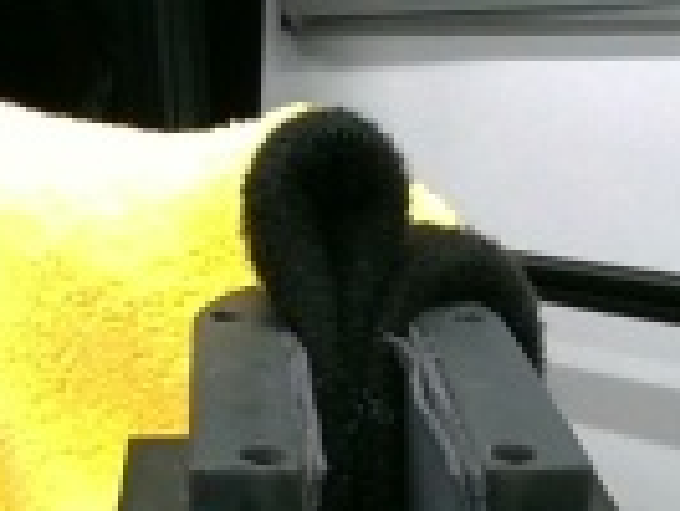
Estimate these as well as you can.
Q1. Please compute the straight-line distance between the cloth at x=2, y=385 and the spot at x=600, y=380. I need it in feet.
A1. Approximately 4.4 feet

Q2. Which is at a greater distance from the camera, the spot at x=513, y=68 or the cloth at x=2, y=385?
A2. The spot at x=513, y=68

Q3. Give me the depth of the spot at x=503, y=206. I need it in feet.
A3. Approximately 4.7 feet

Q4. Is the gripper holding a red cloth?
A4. No, the cloth in the gripper is black.

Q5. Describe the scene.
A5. A grey two-jawed gripper is pinching a folded piece of black, fuzzy fabric. Behind it on the left is a bright yellow, fluffy-looking fabric, and on the right is a pale surface with a dark bar running across it.

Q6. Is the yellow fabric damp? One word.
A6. Unknown

